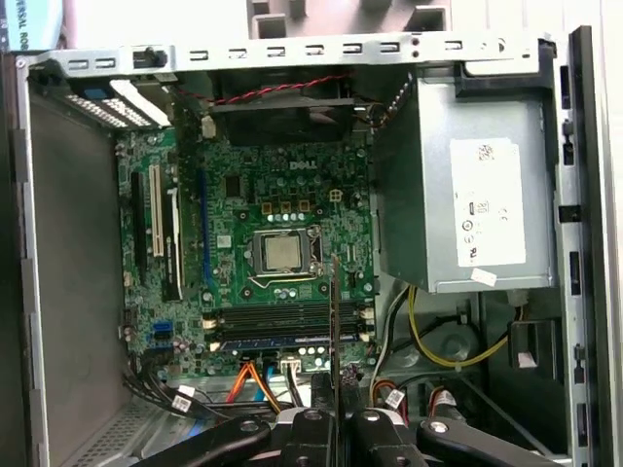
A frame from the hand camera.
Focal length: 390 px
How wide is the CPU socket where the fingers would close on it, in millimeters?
46 mm
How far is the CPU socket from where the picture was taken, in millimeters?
371 mm
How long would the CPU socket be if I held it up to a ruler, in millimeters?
71 mm
